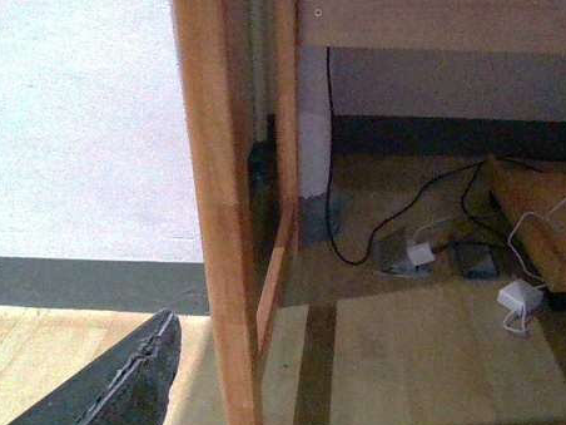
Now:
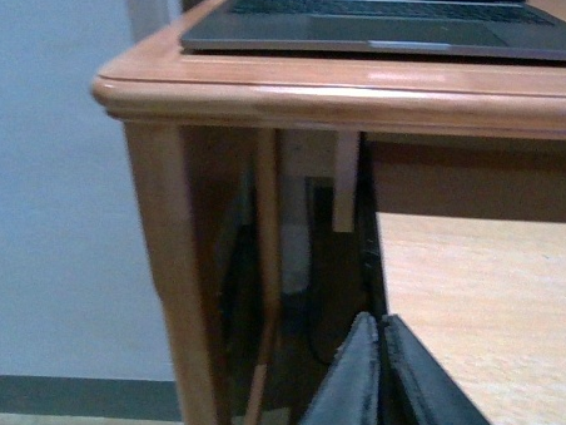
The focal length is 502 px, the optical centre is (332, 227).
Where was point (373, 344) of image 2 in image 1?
on the gripper
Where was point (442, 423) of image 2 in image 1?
on the gripper
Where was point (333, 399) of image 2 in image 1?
on the gripper
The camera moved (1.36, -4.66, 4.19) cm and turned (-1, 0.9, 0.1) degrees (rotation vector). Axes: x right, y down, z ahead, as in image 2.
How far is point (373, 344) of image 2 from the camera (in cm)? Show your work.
Match in image 1: it moves with the camera, so can't triangulate
Estimated depth ≈ 8.7 cm
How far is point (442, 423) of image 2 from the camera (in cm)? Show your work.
Match in image 1: it moves with the camera, so can't triangulate
Estimated depth ≈ 7.0 cm
